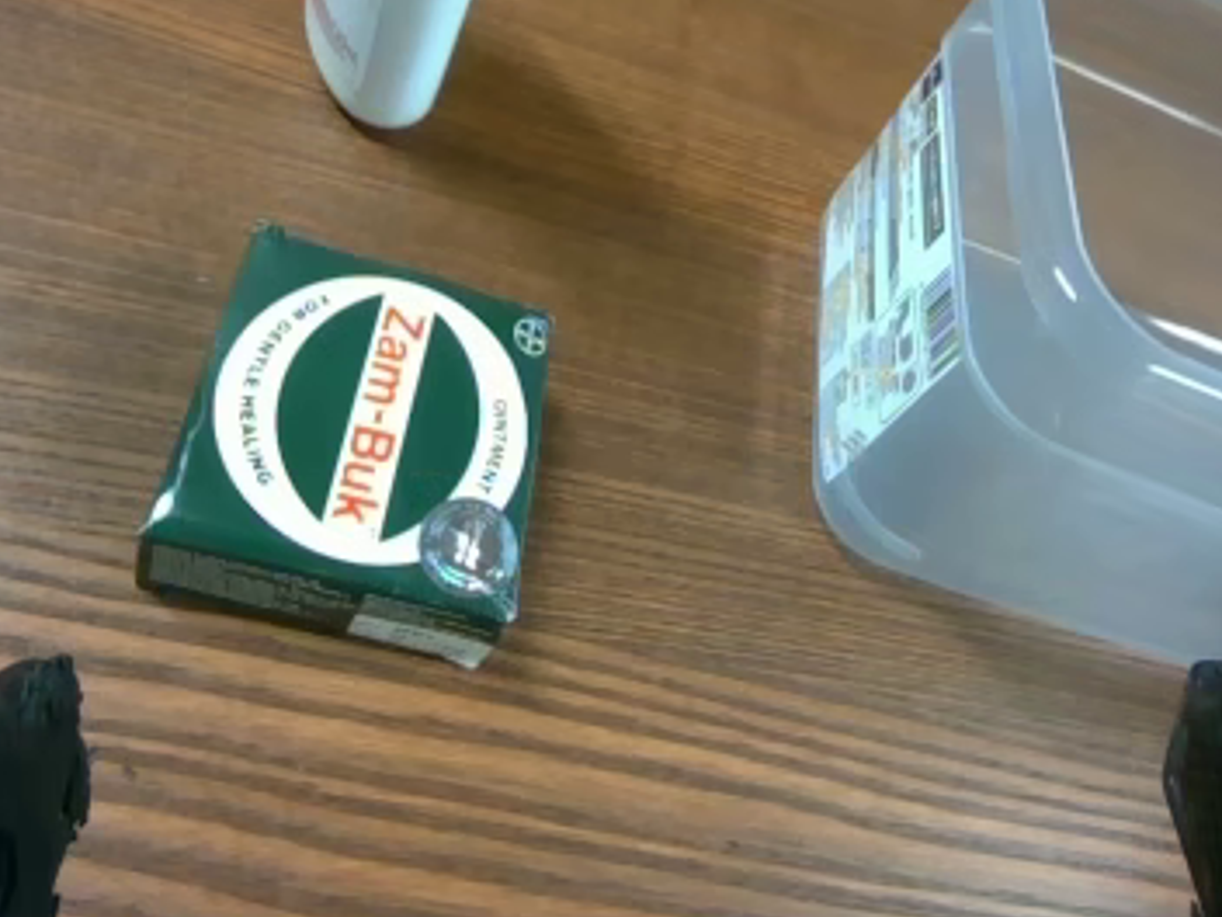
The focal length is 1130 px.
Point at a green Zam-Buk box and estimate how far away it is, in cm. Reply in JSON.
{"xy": [341, 505], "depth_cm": 18.9}
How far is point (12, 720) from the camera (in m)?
0.09
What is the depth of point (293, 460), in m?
0.19
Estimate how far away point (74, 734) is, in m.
0.10
